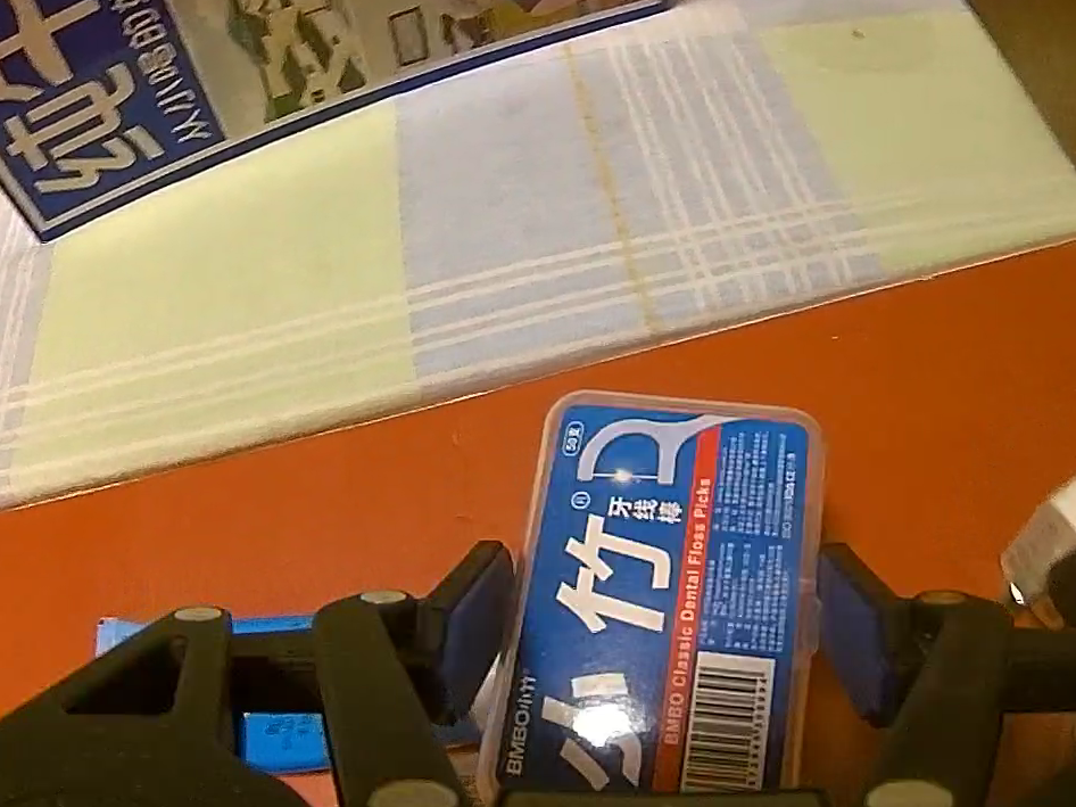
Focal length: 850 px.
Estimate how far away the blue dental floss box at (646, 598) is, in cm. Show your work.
Actual size ~ 4.9 cm
Endpoints: (522, 588), (810, 613)
Size in the image = sqrt((810 - 522)**2 + (613 - 588)**2) = 289 px
Distance from the camera = focal length * actual size / size in the image = 850 * 4.9 / 289 = 14.4 cm
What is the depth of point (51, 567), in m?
0.204
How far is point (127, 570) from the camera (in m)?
0.206
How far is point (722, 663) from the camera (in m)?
0.131
